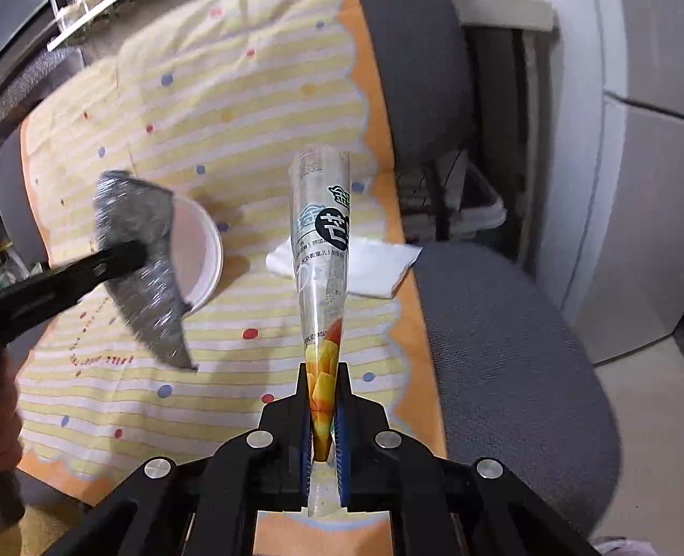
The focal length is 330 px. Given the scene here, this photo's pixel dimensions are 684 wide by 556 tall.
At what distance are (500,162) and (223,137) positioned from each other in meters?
0.568

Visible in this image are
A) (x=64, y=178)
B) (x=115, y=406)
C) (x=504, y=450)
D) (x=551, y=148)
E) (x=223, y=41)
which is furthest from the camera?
(x=551, y=148)

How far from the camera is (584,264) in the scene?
0.451m

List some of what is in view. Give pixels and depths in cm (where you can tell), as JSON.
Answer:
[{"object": "grey office chair", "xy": [504, 330], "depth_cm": 24.0}, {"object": "clear snack wrapper", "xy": [320, 228]}, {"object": "white napkin", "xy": [371, 262], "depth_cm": 34.3}, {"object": "white paper cup", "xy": [206, 255], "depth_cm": 34.8}, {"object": "yellow striped cloth", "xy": [232, 106], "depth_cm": 30.5}]

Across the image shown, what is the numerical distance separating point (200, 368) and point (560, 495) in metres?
0.301

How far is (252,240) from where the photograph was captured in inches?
15.73

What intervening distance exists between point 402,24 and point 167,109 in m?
0.273

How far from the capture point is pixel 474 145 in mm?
801

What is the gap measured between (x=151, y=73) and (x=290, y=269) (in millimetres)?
294

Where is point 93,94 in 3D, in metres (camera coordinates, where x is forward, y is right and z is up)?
(0.295, -0.326, 0.254)

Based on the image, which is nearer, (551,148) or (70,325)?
(70,325)

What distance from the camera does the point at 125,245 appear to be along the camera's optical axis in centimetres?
15.3

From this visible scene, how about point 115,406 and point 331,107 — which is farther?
point 331,107

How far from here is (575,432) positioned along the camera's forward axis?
0.159 meters

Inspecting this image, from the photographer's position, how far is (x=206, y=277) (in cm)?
34.7

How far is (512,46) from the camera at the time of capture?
0.373m

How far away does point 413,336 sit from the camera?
0.260 meters

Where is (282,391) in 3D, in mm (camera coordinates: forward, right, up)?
(244, -46, -88)
